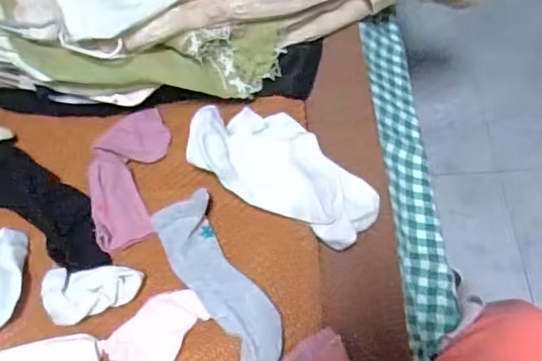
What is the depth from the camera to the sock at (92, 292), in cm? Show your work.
Edges: (40, 291), (140, 287)
True span across the line of sight ≈ 9.6 cm
Span in pixels = sqrt((140 - 40)^2 + (291 - 287)^2) = 100 px
Focal length ≈ 550 px
Distance = focal length * true span / span in pixels = 550 * 9.6 / 100 = 52.8 cm
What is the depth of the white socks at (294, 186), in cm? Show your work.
Edges: (198, 110), (367, 228)
True span across the line of sight ≈ 21.1 cm
Span in pixels = sqrt((367 - 198)^2 + (228 - 110)^2) = 206 px
Distance = focal length * true span / span in pixels = 550 * 21.1 / 206 = 56.3 cm
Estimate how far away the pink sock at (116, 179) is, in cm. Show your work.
Edges: (141, 109), (112, 252)
True span across the line of sight ≈ 15.7 cm
Span in pixels = sqrt((141 - 112)^2 + (252 - 109)^2) = 146 px
Distance = focal length * true span / span in pixels = 550 * 15.7 / 146 = 59.1 cm
